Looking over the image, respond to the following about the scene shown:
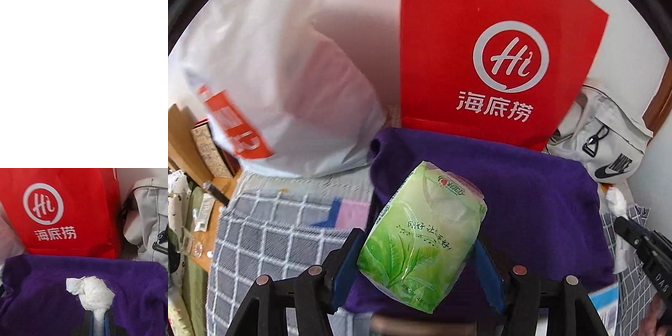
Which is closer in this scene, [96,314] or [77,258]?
[96,314]

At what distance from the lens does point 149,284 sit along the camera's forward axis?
0.215m

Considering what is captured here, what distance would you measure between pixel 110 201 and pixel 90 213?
1.63 inches

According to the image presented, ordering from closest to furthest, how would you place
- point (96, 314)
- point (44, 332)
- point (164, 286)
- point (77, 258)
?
point (96, 314), point (164, 286), point (44, 332), point (77, 258)

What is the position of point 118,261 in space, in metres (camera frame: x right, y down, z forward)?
(0.064, 0.016, 0.264)

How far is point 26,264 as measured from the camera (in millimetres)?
350

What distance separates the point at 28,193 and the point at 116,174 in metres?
0.177

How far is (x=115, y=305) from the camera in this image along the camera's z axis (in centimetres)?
22.5

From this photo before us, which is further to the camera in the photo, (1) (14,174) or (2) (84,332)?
(1) (14,174)

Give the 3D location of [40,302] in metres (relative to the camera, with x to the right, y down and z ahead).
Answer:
(-0.089, 0.097, 0.272)

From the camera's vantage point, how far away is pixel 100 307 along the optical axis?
0.112m

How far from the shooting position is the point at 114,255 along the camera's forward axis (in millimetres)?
283

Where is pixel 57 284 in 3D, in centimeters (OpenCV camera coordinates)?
(-5.5, 6.6, 29.9)

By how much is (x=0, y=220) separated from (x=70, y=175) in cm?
25.6

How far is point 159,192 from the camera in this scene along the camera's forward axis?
192mm

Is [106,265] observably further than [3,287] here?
No

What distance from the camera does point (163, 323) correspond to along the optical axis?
0.156 m

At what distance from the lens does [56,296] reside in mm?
274

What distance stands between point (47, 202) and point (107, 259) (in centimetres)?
15.2

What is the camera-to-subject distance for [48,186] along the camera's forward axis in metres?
0.224

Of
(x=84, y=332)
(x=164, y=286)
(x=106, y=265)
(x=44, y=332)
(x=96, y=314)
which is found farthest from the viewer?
(x=106, y=265)

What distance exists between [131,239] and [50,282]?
0.619 feet

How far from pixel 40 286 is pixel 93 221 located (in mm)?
177
